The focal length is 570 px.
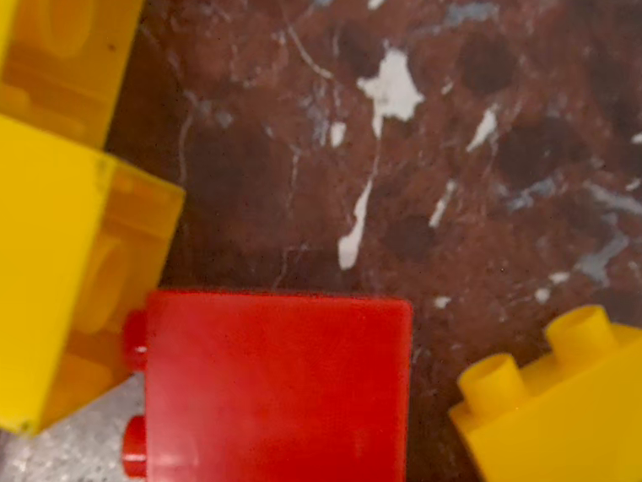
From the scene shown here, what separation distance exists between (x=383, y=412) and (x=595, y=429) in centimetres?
3.3

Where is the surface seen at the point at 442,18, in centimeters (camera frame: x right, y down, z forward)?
(2.0, -3.3, 9.8)

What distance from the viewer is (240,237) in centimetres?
9.8

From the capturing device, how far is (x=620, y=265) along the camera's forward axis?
0.096 metres

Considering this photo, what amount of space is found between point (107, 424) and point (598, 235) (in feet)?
0.294

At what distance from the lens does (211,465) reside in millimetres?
79

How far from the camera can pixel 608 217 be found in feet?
0.316

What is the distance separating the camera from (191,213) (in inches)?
3.85

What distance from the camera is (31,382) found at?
2.61 inches

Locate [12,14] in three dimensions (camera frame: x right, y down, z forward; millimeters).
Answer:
(-33, -22, 68)

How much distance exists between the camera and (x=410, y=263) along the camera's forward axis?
0.097m

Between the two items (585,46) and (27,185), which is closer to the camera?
(27,185)

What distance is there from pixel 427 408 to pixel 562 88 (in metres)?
0.056

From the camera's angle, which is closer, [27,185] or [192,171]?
[27,185]

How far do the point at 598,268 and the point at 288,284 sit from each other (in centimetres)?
5.4

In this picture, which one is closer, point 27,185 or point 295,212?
point 27,185

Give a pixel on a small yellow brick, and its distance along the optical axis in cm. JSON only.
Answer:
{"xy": [577, 420], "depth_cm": 8.1}

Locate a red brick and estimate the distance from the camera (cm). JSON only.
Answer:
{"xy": [274, 403], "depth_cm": 7.9}

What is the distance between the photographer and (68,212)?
0.218 ft
